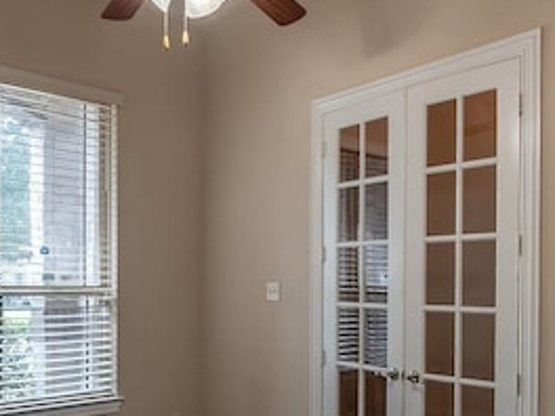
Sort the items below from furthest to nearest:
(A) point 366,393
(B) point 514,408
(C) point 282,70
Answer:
(C) point 282,70 > (A) point 366,393 > (B) point 514,408

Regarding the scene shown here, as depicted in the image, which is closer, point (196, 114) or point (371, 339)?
point (371, 339)

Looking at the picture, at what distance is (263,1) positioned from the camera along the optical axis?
250 centimetres

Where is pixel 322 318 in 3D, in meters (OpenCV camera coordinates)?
(0.27, 0.65, 3.48)

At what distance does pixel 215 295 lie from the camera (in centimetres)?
430

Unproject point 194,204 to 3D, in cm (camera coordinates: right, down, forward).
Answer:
(-60, -1, 443)

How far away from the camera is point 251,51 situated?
13.6 feet

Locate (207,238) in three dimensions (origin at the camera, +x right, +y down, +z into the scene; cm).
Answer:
(-51, 24, 441)

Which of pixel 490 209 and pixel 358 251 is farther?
pixel 358 251

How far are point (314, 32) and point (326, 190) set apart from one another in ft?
3.18

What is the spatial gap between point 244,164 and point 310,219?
76cm

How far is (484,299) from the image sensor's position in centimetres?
270

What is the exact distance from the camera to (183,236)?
436 cm

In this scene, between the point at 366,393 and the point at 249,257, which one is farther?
the point at 249,257

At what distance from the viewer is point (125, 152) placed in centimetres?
411

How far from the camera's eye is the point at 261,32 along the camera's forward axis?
4080 millimetres

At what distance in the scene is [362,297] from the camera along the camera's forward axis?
10.8 feet

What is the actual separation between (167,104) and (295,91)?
1046 mm

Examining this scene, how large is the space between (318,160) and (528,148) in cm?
131

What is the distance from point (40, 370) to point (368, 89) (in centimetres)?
257

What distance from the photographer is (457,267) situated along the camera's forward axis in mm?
2831

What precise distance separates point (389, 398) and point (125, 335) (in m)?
1.87

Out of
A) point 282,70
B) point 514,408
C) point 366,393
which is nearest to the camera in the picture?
point 514,408
